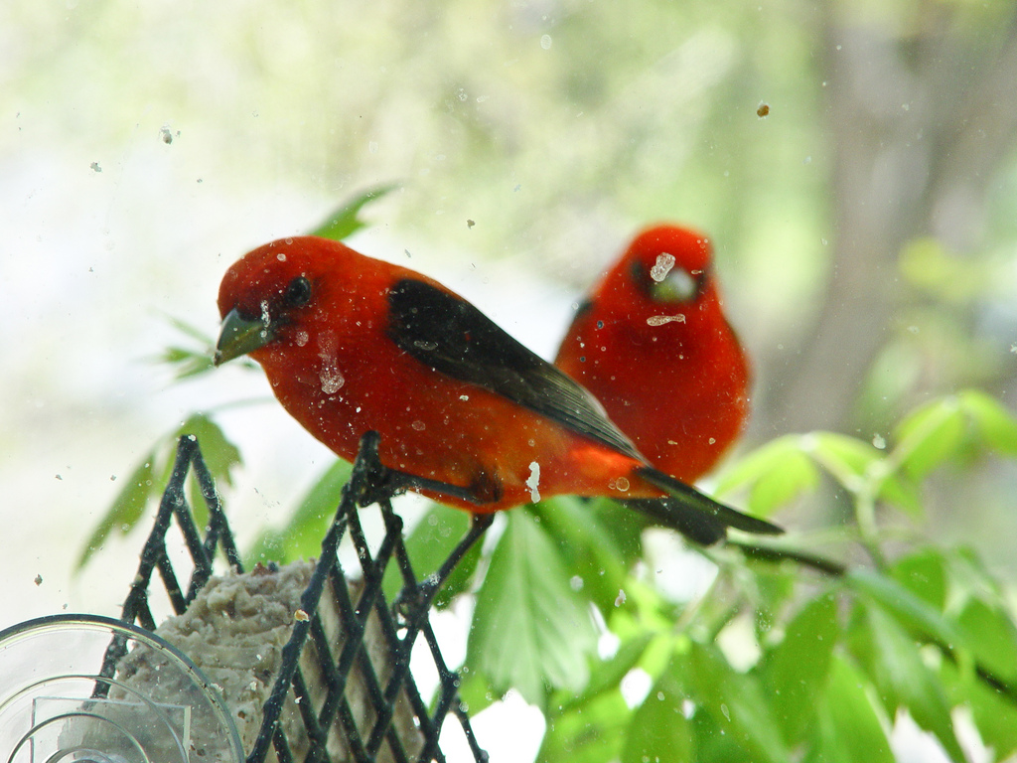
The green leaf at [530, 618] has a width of 0.034 m.
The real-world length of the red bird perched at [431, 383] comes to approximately 0.159 m.
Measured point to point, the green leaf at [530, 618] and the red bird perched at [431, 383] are 0.085 m apart.
